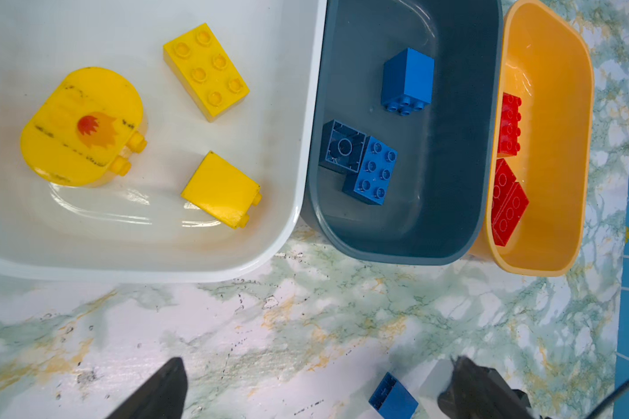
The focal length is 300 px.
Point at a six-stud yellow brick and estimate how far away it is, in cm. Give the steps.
Pixel: (204, 70)
Edge pixels: (184, 86), (227, 55)
Size in pixels = sqrt((227 - 184)^2 + (86 - 55)^2) = 53 px
True size: about 3.4 cm
Depth = focal length * true size / size in pixels = 300 * 3.4 / 53 = 19.2 cm
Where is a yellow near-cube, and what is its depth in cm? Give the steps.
Pixel: (220, 191)
Edge pixels: (195, 173), (249, 208)
Size in pixels = sqrt((249 - 195)^2 + (208 - 173)^2) = 64 px
True size: about 3.9 cm
Depth = focal length * true size / size in pixels = 300 * 3.9 / 64 = 18.3 cm
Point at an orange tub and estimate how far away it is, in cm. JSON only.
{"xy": [554, 140], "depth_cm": 35.4}
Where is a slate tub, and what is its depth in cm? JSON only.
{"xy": [466, 93], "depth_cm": 27.4}
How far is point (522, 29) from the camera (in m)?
0.313
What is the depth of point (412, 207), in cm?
29.5
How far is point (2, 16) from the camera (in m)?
0.150
